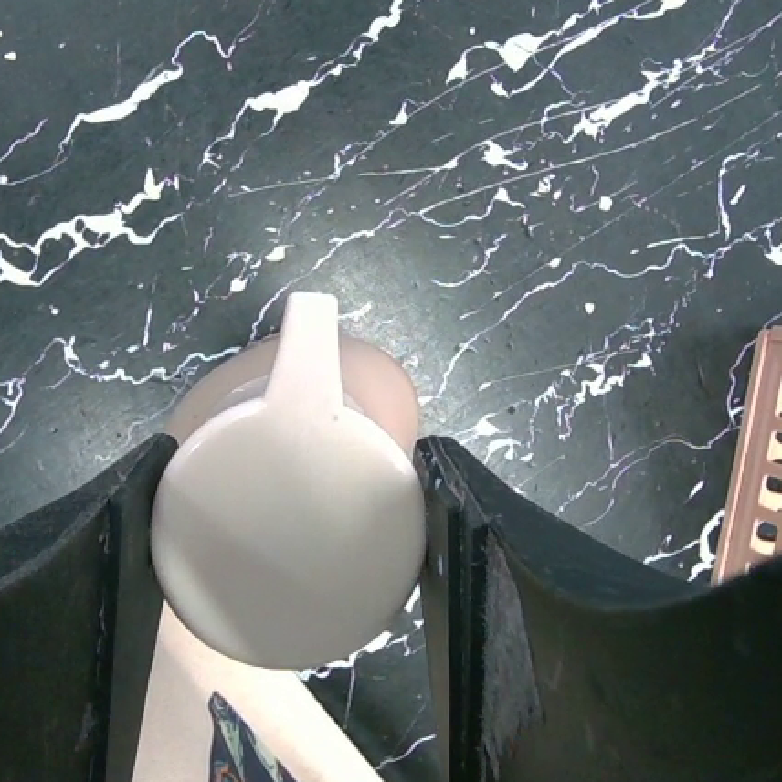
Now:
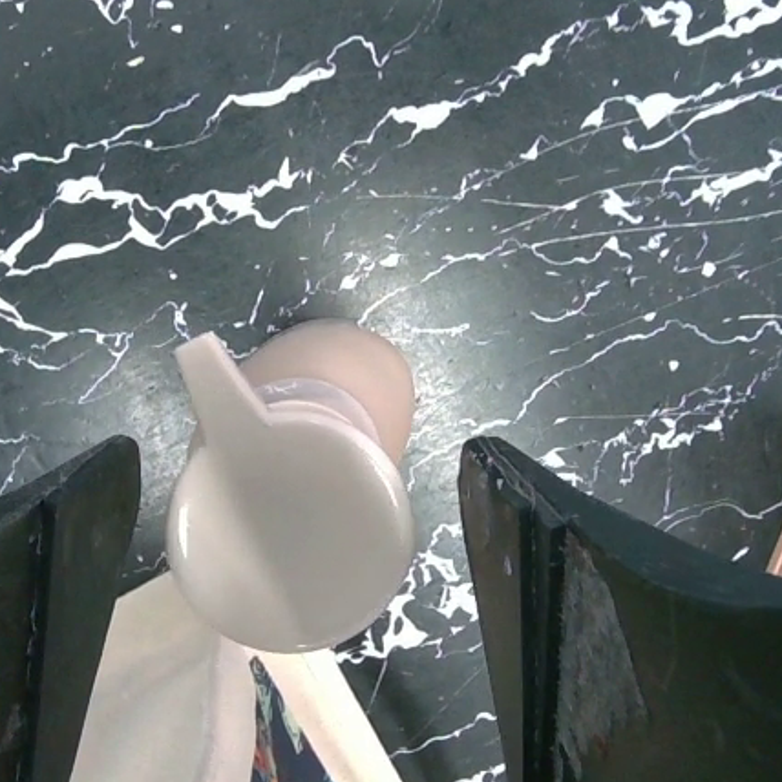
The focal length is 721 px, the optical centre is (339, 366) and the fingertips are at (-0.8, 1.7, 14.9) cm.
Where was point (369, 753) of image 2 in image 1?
[352, 770]
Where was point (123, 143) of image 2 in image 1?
out of view
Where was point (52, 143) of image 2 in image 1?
out of view
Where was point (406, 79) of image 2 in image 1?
[257, 66]
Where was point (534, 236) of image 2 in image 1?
[420, 202]
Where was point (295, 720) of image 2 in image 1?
[269, 751]
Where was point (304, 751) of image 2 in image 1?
out of view
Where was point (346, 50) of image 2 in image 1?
[189, 47]
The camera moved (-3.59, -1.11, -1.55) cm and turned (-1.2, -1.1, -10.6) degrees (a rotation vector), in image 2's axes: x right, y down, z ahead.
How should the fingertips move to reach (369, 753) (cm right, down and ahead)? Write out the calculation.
Same point in image 1: (352, 770)
Lens distortion: small
Corrected for the turn = (352, 770) rotated by (1.2, 1.1, 10.6) degrees = (293, 747)
Shift in x = 293 - 369 = -76 px
Pixels from centre = 293 - 339 = -46 px
Depth = (focal length * move right - pixels from centre * move ahead) / shift = (721 * (-3.59) - (-46) * (-1.55)) / (-76) = (-2588.39 - 71.3) / (-76) = -2659.69 / (-76) = 35.0 cm
Right of the camera: about 1.5 cm
Down from the camera: about 19.0 cm
From the fingertips = (right, down, depth) - fingertips = (1.5, 19.0, 35.0) - (-0.8, 1.7, 14.9) = (2.3, 17.3, 20.1) cm
Would closing now pinch that exact spot? no
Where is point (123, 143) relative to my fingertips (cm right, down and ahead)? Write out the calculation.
Same point in image 1: out of view, so can't triangulate
Estimated depth: about 32.9 cm
Right of the camera = (x - centre x) * depth / focal length = (123 - 339) * 32.9 / 721 = -9.9 cm
Down from the camera = (y - centre y) * depth / focal length = (143 - 366) * 32.9 / 721 = -10.2 cm
From the fingertips = (right, down, depth) - fingertips = (-9.9, -10.2, 32.9) - (-0.8, 1.7, 14.9) = (-9.1, -11.9, 18.0) cm
Would closing now pinch that exact spot? no
